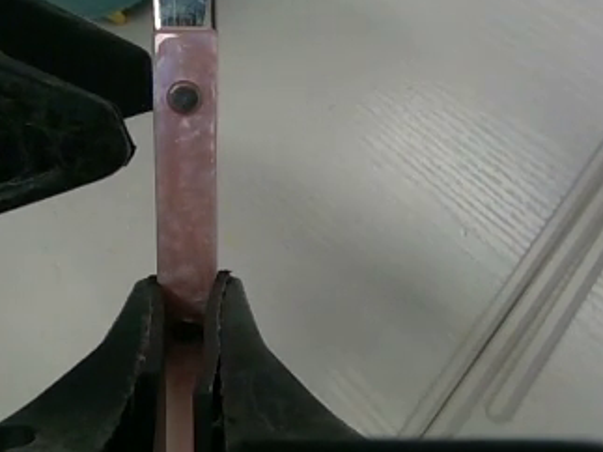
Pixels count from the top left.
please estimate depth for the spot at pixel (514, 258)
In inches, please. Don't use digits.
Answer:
Eleven inches
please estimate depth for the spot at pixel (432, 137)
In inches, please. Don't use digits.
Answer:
Twelve inches
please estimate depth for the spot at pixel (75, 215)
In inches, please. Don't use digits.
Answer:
Fifteen inches
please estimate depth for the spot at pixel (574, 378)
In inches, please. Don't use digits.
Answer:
Eleven inches
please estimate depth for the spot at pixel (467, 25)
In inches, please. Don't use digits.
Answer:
Twelve inches
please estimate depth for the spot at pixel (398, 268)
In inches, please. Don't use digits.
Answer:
Twelve inches
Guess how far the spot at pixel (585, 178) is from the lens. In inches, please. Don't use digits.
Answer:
Eleven inches
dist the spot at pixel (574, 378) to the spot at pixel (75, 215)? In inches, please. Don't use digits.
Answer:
Ten inches
